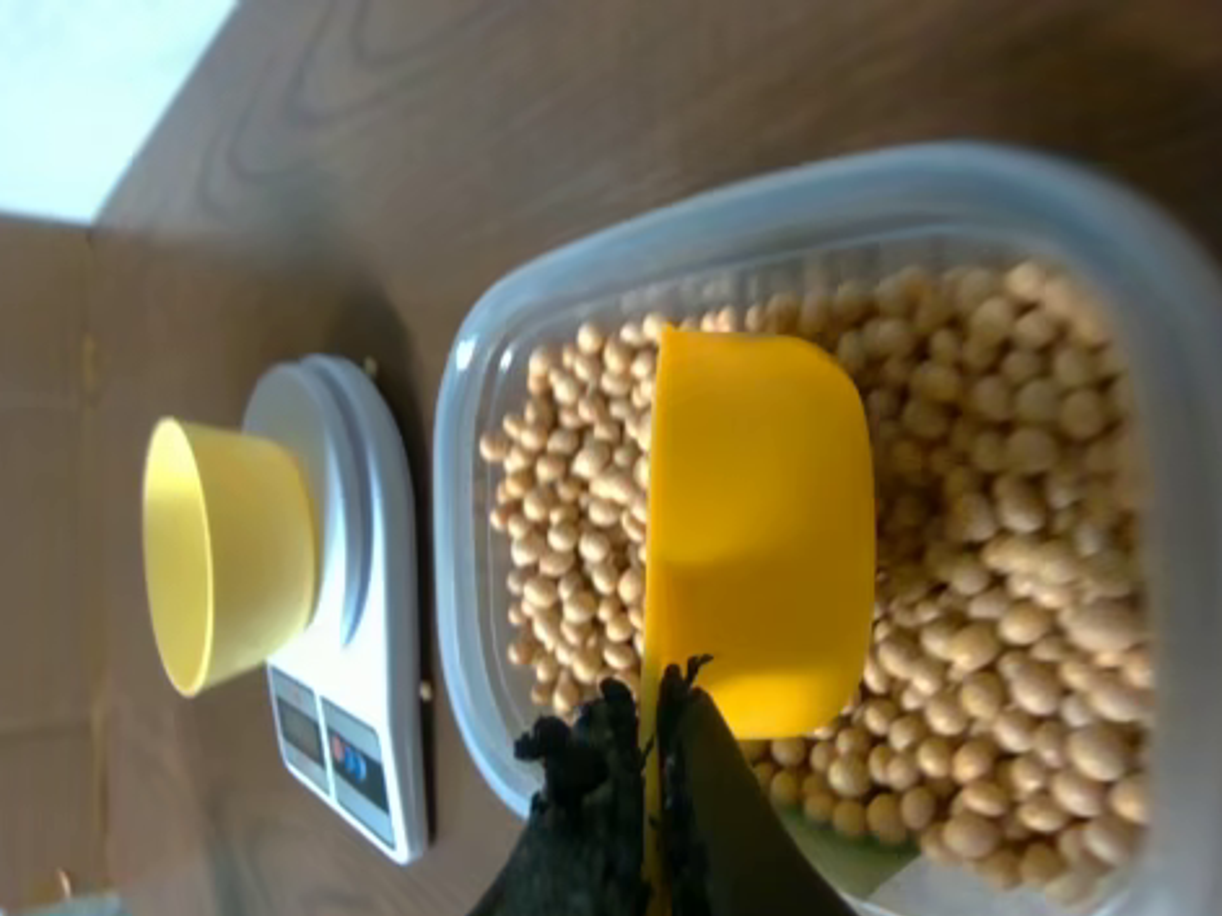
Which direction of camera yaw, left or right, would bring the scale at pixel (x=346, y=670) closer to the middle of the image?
left
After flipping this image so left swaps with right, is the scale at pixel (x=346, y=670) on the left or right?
right
